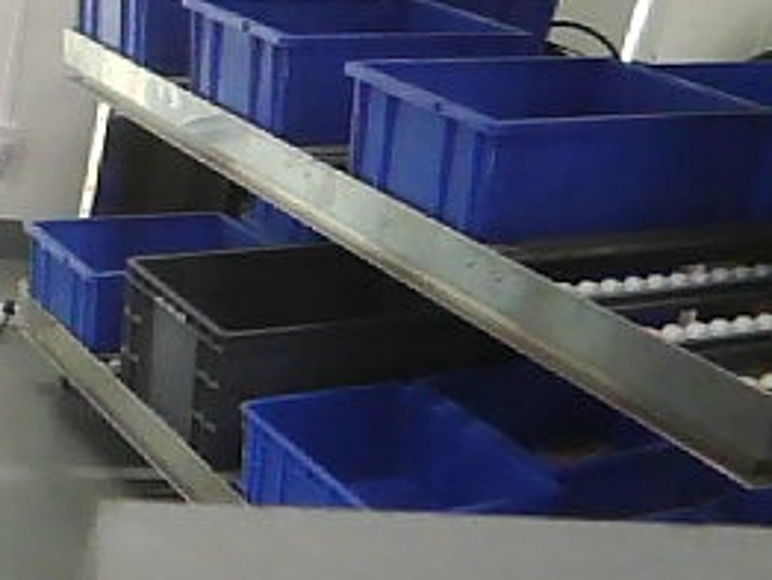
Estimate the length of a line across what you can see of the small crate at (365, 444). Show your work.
Physical span ≈ 41.2 cm
Opposite edges: (247, 439), (524, 452)
Apparent span = √((524 − 247)² + (452 − 439)²) = 277 px
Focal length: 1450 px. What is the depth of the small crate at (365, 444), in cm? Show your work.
Depth = focal length × physical span ÷ apparent span = 1450 × 41.2 ÷ 277 = 215.7 cm
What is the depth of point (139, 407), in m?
2.58
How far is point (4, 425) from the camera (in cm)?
292.2
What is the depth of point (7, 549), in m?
2.45
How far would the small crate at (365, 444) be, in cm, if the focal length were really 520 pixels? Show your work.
Depth = focal length × physical span ÷ apparent span = 520 × 41.2 ÷ 277 = 77.3 cm
